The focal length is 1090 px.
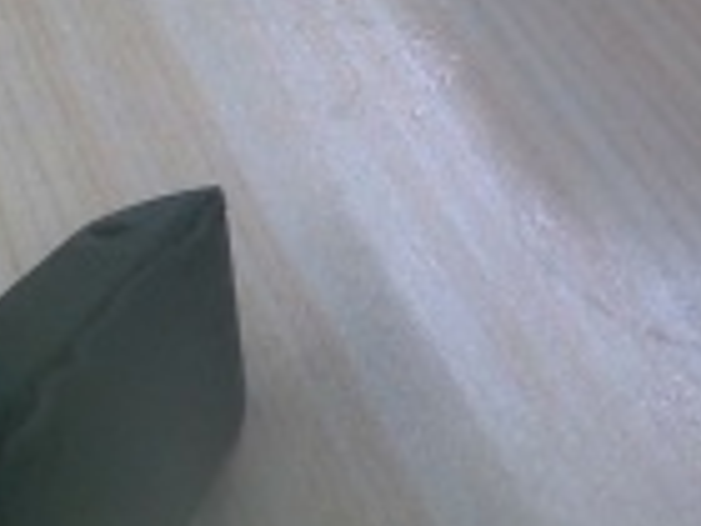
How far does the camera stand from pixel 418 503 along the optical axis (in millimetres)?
101

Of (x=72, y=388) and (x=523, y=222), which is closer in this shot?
(x=72, y=388)

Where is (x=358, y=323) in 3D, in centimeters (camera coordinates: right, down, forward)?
(0.1, 0.6, 10.9)

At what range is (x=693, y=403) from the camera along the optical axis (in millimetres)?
99

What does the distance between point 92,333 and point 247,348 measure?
4.2cm

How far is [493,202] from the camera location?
11.2cm

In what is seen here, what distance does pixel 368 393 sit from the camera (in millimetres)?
106

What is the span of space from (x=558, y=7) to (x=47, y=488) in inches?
3.15

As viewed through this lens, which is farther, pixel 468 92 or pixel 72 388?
pixel 468 92

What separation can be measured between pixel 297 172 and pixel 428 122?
0.015m

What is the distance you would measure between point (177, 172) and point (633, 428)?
0.055m

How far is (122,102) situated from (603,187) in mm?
54

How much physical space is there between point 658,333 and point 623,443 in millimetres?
11

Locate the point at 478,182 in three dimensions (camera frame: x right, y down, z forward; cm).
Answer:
(1.4, -0.8, 11.3)

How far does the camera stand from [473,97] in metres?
0.118

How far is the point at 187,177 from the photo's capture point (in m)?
0.121

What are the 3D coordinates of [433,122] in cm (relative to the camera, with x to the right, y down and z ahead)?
(0.9, -1.5, 11.7)

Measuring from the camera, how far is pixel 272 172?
118 millimetres

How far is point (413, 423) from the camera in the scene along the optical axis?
0.104 meters

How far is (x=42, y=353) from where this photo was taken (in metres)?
0.066
